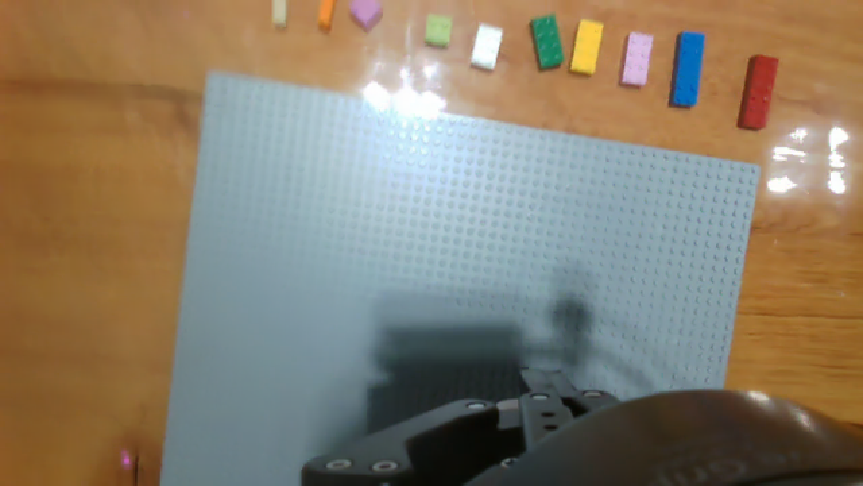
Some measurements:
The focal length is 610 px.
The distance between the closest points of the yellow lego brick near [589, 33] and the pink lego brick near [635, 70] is 18 mm.
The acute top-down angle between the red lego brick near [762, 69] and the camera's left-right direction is 82°.
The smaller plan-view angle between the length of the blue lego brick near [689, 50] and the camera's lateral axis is 85°.
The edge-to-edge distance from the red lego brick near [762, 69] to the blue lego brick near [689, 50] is 32 mm.
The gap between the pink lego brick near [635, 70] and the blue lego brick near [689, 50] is 18 mm.
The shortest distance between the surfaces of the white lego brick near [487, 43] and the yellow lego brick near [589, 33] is 48 mm.
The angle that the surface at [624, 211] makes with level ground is 1°.
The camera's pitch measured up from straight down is 4°.
